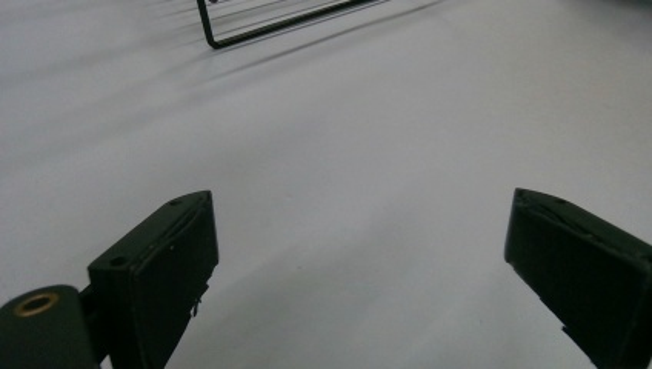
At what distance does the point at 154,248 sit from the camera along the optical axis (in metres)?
0.064

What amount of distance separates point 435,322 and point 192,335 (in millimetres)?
89

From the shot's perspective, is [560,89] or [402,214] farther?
[560,89]

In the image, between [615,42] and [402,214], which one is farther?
[615,42]

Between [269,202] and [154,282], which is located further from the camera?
[269,202]

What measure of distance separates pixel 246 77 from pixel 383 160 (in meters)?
0.096

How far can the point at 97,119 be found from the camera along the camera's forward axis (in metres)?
0.170

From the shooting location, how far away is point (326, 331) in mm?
121

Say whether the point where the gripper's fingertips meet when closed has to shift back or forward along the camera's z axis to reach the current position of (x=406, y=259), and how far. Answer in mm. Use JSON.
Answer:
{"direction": "forward", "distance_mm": 26}

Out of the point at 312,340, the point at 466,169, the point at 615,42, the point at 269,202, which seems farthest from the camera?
the point at 615,42

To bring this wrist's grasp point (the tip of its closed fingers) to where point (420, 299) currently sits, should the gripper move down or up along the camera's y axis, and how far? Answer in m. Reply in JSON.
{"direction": "down", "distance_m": 0.037}

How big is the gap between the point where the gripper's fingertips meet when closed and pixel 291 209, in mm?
44

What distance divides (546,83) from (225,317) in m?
0.239

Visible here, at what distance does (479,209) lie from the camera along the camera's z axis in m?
0.157

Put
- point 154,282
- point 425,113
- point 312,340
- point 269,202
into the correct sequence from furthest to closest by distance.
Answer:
point 425,113
point 269,202
point 312,340
point 154,282

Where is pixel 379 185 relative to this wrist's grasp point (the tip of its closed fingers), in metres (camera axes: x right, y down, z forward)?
(0.016, -0.007, 0.047)

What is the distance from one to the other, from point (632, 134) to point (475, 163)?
0.110 m

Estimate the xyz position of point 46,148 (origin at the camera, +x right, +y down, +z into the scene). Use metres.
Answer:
(-0.133, -0.017, 0.157)

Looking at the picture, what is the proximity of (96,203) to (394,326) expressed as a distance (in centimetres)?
13.3

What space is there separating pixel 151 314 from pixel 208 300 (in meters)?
0.065

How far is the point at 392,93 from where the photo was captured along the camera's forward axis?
0.201 metres

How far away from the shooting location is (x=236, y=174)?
0.157 metres

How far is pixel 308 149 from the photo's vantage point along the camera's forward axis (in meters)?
0.170

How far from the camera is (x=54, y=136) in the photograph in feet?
0.530

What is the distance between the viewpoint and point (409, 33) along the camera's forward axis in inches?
9.52

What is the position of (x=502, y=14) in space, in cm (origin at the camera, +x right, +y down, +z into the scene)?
(14.3, -13.9, 27.0)

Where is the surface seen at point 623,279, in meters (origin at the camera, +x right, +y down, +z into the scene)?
(0.054, 0.017, 0.060)
